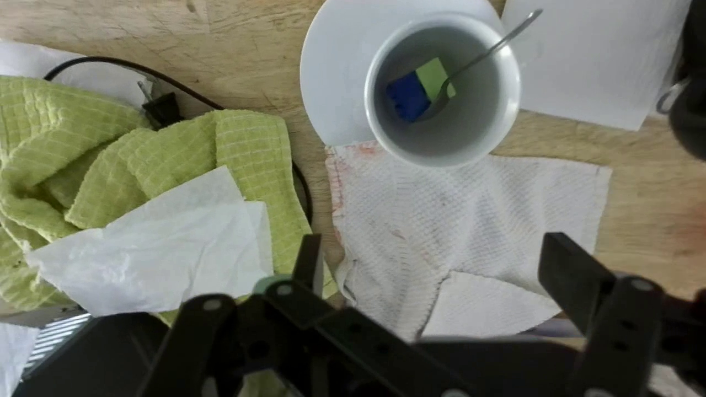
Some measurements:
Prompt: The white mug at column 442, row 91 from the white towel at column 436, row 220, distance (cm)?
Response: 10.5 cm

Prompt: Report the depth value at the saucer at column 337, row 72. In cm, please.
Response: 33.6 cm

Prompt: What's the z-distance of the white mug at column 442, row 91 from the camera (cm)?
Response: 30.7 cm

Prompt: What distance separates the green towel at column 248, row 143 from the camera (cm)?
Response: 33.8 cm

Prompt: Is the white towel at column 436, row 220 less than 50 cm out from the lens?
Response: yes

